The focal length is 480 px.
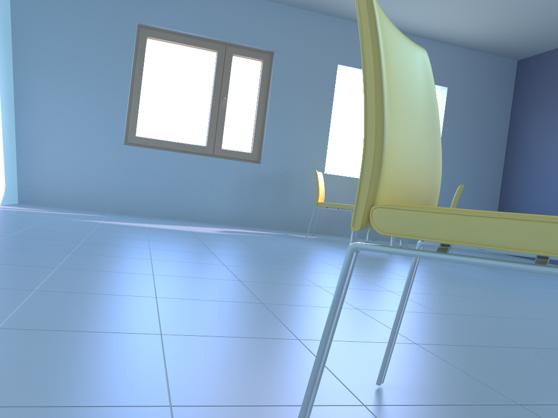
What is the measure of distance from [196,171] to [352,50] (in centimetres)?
230

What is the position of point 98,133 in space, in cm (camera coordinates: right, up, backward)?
(-183, 77, -491)

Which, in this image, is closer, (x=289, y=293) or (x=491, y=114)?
(x=289, y=293)

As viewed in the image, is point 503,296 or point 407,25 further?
point 407,25

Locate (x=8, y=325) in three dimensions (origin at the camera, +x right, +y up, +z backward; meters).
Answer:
(-0.61, -0.26, -1.10)

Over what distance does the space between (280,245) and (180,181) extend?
1.88 meters

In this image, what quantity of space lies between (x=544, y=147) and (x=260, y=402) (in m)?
5.85

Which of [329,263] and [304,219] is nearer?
[329,263]

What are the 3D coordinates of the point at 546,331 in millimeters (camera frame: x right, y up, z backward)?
(974, -445, -1757)

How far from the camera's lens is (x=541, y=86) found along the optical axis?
5.82 metres

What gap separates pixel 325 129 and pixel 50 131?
2.90 meters

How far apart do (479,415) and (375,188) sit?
1.79 feet

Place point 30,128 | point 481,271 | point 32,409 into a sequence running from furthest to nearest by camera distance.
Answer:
1. point 30,128
2. point 481,271
3. point 32,409

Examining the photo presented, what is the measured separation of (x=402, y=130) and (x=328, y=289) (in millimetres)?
1379

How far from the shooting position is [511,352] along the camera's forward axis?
1.40 metres

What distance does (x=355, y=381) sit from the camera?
1.01m

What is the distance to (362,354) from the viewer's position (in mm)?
1204

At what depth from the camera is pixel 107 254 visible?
7.48ft

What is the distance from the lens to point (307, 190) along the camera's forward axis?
18.2ft

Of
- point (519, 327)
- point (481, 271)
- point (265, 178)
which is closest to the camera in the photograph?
point (519, 327)

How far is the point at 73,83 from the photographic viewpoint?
4815 millimetres

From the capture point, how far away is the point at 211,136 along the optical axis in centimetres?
527

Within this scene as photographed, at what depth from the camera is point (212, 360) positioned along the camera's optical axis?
104cm
